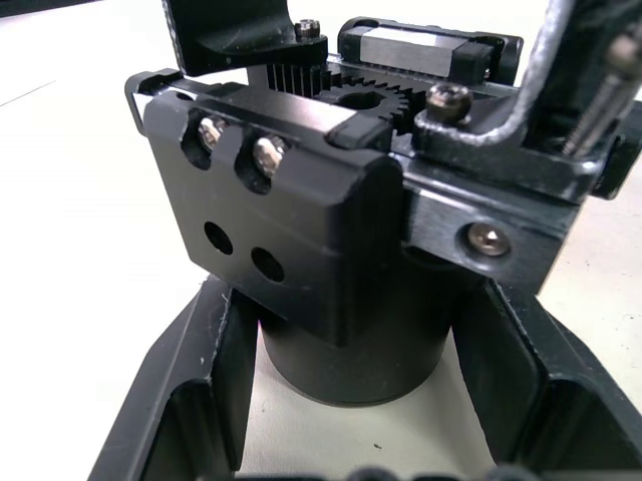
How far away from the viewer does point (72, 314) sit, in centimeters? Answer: 11.0 cm.
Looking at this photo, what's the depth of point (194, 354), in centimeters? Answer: 6.0 cm.
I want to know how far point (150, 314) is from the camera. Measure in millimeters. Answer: 108 mm.
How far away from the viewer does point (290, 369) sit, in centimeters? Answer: 8.3 cm.
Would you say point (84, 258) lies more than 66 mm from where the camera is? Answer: Yes.
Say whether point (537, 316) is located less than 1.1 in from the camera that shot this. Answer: No.
